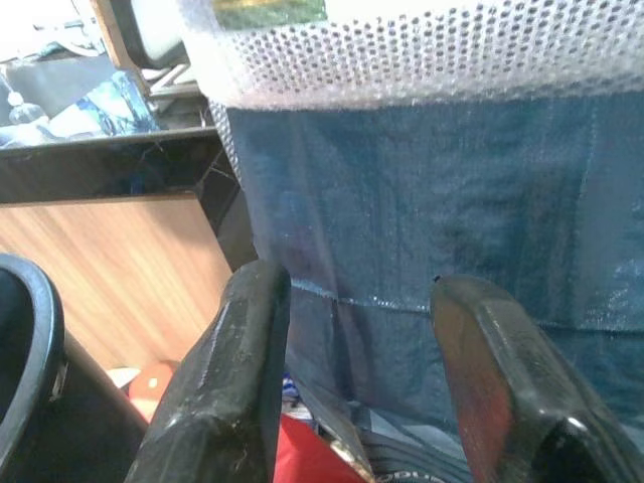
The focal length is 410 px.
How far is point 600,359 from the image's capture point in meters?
0.364

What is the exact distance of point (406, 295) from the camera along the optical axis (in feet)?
1.270

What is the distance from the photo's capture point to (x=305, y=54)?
27.7cm

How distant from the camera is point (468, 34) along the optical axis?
241mm

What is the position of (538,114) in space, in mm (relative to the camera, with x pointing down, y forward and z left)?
(-85, 269, -145)

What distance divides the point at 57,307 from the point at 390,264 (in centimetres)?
26.4

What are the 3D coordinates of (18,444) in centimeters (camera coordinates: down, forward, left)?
(7.1, 13.7, 10.7)

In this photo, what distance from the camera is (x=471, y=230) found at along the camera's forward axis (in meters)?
0.331

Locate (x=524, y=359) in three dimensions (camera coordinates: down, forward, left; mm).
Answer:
(19, 63, -32)

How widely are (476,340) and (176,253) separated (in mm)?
648

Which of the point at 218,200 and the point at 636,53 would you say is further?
the point at 218,200

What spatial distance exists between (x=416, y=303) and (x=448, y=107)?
0.190 metres

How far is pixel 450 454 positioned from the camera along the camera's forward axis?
1.637ft

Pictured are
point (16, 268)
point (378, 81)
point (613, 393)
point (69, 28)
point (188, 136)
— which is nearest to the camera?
point (16, 268)

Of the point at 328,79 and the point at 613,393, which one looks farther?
the point at 613,393

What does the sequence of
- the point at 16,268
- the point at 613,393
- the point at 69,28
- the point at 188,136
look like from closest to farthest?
the point at 16,268 < the point at 613,393 < the point at 188,136 < the point at 69,28

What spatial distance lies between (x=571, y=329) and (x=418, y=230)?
16.7 cm

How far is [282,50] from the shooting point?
280 millimetres

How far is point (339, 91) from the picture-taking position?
0.952ft

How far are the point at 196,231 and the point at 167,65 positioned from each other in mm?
240

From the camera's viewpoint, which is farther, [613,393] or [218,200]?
[218,200]

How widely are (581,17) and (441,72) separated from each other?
3.16 inches

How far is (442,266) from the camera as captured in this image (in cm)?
35.7
